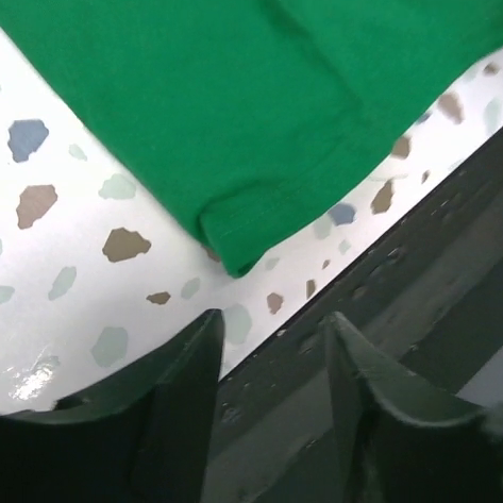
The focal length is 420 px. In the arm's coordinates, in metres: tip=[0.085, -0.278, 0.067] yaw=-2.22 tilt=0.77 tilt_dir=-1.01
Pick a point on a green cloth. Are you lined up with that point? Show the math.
Green cloth: at (250, 106)
Spot straight below the gripper: (238, 286)
Offset right in the image ≈ 0.005 m
Offset up in the image ≈ 0.085 m
Image right, in the arm's axes = (cos(yaw), sin(yaw)) = (cos(-2.22), sin(-2.22)) = (-0.605, -0.797)
Image up, in the arm's axes = (-sin(yaw), cos(yaw)) = (0.797, -0.605)
Move = offset right * image right + offset up * image up = 0.005 * (-0.605, -0.797) + 0.085 * (0.797, -0.605) = (0.065, -0.055) m
Goal = tip + move = (0.085, -0.278) + (0.065, -0.055) = (0.150, -0.333) m
Length of the move = sqrt(0.065^2 + (-0.055)^2) = 0.085 m
Lined up (within 0.02 m)? 0.085 >= 0.02, so no
